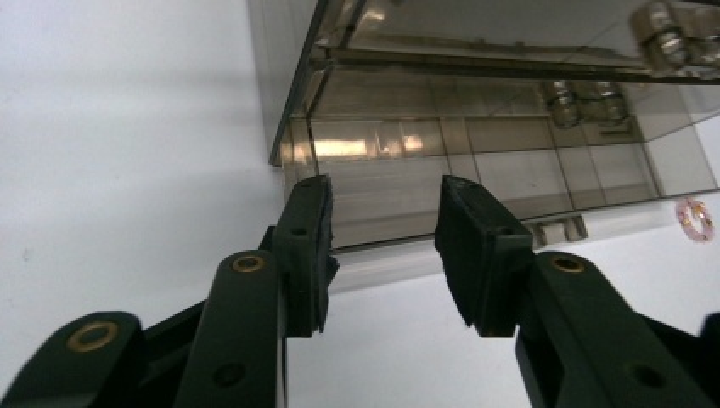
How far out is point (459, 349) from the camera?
0.157 meters

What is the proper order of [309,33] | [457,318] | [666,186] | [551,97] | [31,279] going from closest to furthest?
[309,33] < [31,279] < [551,97] < [457,318] < [666,186]

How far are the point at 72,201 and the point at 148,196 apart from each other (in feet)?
0.075

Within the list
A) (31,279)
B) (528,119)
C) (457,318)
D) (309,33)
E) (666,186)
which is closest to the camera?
(309,33)

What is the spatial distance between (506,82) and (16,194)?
159 millimetres

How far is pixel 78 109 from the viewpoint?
13.0 cm

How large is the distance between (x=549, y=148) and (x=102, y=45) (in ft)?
0.704

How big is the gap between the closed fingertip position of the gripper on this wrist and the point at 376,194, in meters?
0.049

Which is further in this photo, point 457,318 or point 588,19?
point 457,318

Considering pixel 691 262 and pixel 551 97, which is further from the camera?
pixel 691 262

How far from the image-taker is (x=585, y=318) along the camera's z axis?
0.158 ft

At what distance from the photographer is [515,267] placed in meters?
0.064

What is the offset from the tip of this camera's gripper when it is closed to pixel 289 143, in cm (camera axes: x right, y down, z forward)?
(-3.2, -2.7, 0.6)

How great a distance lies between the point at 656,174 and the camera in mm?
231

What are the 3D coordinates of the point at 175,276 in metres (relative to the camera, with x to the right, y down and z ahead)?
(-0.064, 0.025, 0.128)

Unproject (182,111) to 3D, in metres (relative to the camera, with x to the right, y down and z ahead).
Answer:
(-0.069, -0.036, 0.143)

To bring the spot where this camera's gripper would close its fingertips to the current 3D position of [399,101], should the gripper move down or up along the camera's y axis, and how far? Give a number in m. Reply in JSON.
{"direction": "up", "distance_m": 0.038}

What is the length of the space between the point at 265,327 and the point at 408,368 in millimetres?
115

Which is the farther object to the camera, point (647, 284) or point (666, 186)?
point (666, 186)

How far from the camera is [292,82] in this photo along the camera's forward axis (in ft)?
0.311

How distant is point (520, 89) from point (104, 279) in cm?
14.8

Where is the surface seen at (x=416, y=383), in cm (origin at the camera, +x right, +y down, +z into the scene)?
(2.3, 7.2, 14.7)

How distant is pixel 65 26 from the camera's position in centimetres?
13.6

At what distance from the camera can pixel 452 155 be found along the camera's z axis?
180mm

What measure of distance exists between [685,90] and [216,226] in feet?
0.655

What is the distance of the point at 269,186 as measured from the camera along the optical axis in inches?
5.78

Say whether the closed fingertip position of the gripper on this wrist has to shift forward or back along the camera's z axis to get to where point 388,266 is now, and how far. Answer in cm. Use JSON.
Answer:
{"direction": "forward", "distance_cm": 4.2}
